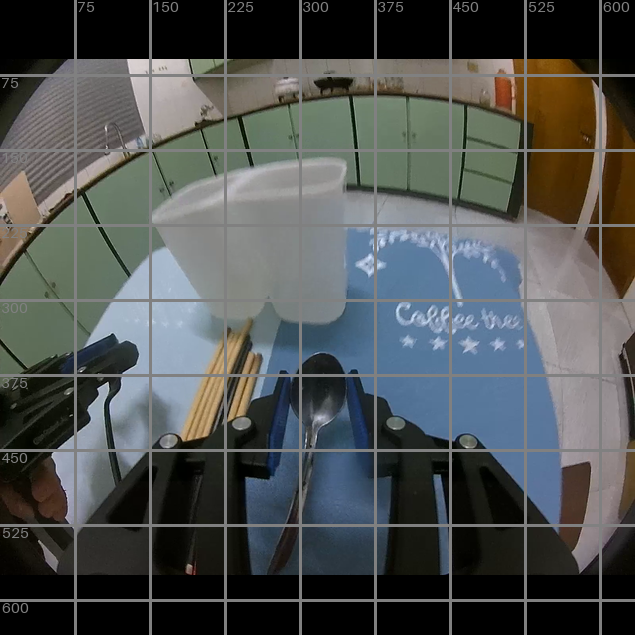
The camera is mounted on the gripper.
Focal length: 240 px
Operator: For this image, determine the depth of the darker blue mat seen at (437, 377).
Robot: 16.6 cm
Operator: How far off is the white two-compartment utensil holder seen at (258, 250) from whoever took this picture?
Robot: 16.2 cm
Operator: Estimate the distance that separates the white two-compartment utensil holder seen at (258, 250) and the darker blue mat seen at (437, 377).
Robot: 16.1 cm
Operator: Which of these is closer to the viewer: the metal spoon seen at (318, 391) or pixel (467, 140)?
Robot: the metal spoon seen at (318, 391)
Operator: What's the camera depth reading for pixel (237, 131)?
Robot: 146.3 cm
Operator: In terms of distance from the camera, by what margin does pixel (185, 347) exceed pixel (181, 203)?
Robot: 4.2 cm
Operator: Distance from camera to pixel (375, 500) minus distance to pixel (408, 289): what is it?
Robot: -10.9 cm
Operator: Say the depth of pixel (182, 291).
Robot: 27.7 cm
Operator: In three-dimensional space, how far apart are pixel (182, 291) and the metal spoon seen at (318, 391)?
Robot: 24.7 cm
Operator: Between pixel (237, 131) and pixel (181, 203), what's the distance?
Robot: 198.8 cm
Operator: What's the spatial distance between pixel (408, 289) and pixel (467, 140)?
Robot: 155.2 cm
